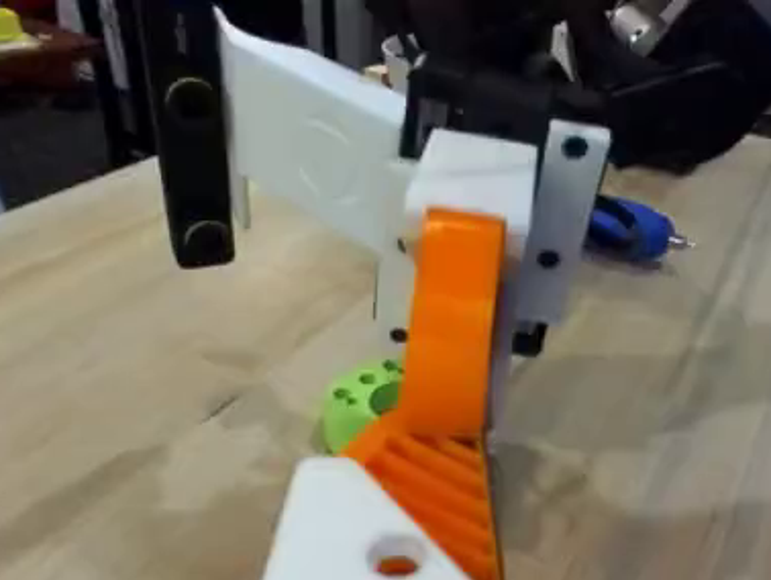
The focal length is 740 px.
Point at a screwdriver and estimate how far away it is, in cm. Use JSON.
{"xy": [631, 231], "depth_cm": 59.0}
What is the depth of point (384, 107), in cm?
25.0
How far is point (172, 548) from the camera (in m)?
0.35
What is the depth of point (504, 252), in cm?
17.4
